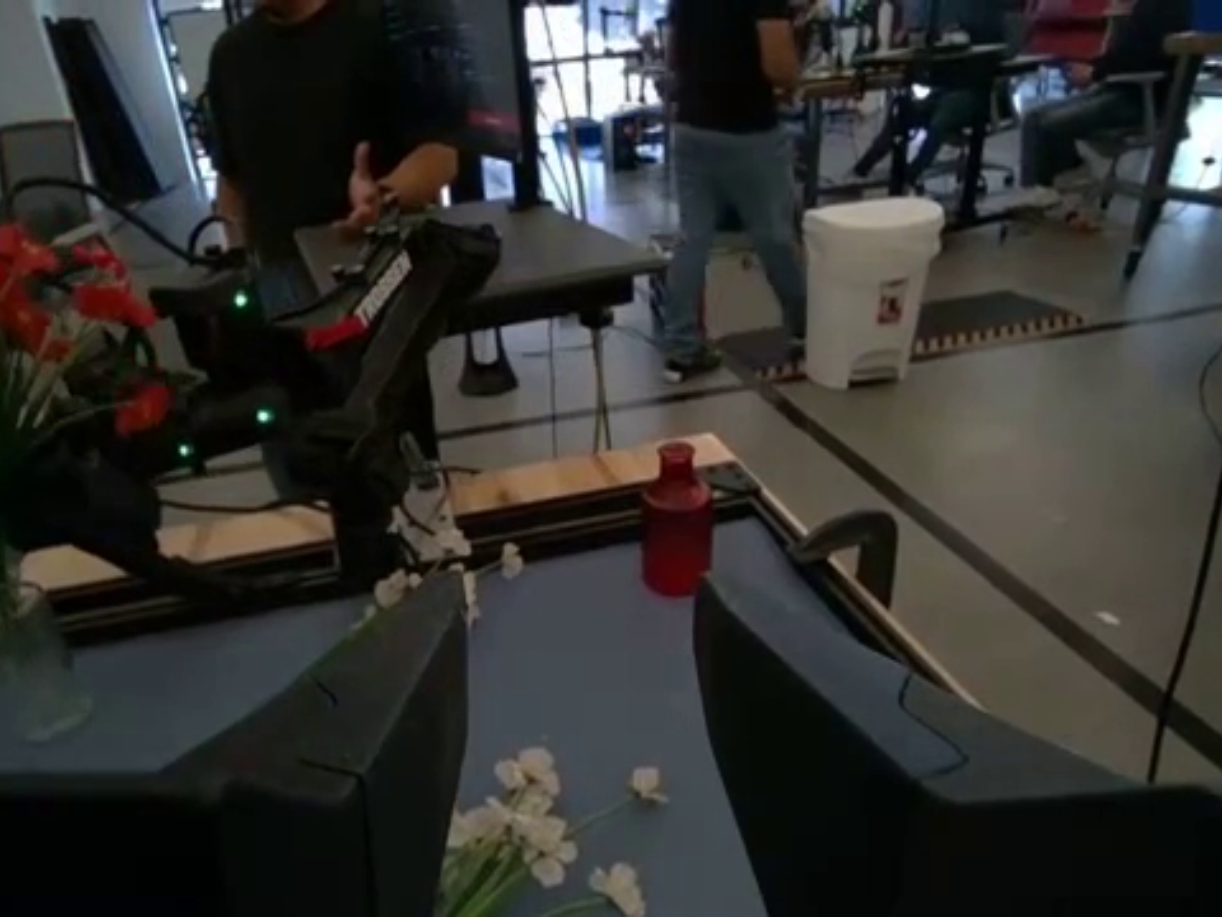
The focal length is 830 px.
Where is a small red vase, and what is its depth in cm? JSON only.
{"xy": [681, 495], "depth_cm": 67.2}
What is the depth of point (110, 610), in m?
0.73
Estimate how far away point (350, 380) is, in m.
0.66
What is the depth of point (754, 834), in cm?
8.6
